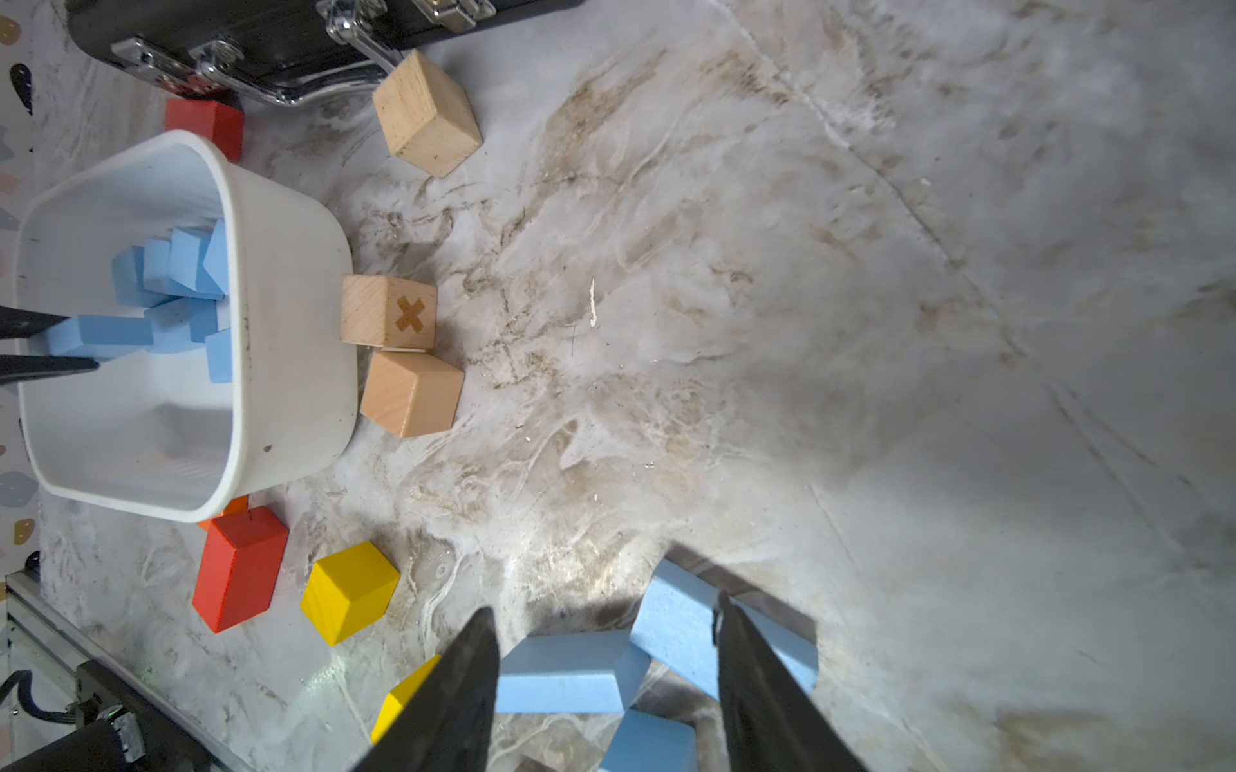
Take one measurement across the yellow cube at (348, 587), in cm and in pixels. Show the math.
Actual size ≈ 3.9 cm
Edge pixels: (329, 556), (370, 623)
Apparent size = √((370 - 329)² + (623 - 556)²) = 79 px
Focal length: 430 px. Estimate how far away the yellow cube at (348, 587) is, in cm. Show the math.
Depth = focal length × actual size / apparent size = 430 × 3.9 / 79 = 21.2 cm
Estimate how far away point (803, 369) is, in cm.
15.2
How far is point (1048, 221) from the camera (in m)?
0.125
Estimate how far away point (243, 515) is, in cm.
26.8
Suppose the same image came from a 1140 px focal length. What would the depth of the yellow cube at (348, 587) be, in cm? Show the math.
Depth = focal length × actual size / apparent size = 1140 × 3.9 / 79 = 56.3 cm
